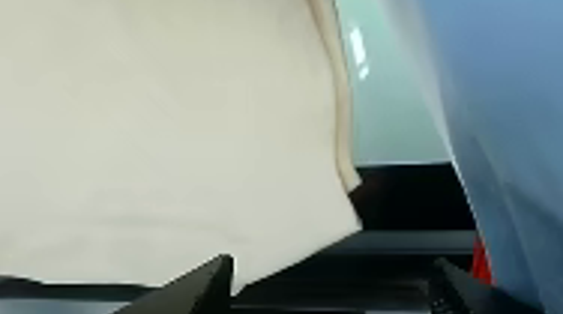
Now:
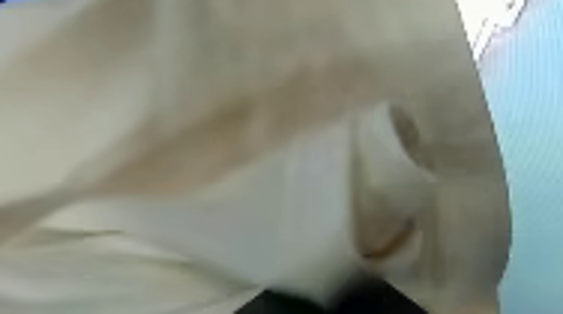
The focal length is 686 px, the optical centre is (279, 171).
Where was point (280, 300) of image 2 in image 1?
on the gripper
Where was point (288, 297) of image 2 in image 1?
on the gripper
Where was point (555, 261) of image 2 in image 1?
out of view
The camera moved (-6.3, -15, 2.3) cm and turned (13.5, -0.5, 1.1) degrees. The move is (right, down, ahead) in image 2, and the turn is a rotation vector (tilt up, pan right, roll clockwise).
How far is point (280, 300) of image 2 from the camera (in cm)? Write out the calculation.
In image 1: it moves with the camera, so can't triangulate
Depth by eye: about 13.4 cm
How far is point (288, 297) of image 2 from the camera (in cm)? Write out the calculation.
In image 1: it moves with the camera, so can't triangulate
Depth by eye: about 13.5 cm
